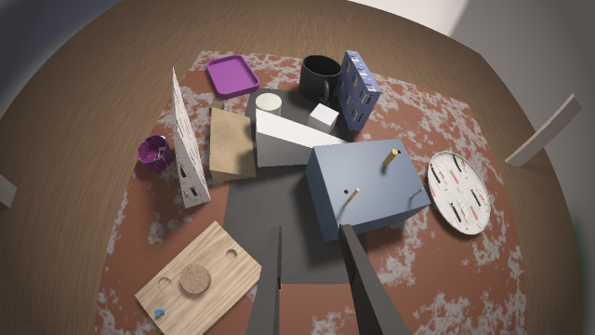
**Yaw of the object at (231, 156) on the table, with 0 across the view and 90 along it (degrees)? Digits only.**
78

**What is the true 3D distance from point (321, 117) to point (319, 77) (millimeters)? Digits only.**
98

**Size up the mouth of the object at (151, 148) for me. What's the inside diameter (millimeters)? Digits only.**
59

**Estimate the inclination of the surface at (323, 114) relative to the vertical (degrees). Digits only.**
89

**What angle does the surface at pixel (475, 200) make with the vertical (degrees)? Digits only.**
89

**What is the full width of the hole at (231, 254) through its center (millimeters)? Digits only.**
16

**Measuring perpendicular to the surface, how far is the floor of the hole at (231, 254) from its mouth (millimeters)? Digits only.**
8

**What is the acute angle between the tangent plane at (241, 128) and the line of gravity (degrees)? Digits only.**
61

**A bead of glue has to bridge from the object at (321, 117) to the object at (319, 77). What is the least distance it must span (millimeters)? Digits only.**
16

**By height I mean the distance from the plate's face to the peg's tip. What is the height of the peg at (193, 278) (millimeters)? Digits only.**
18

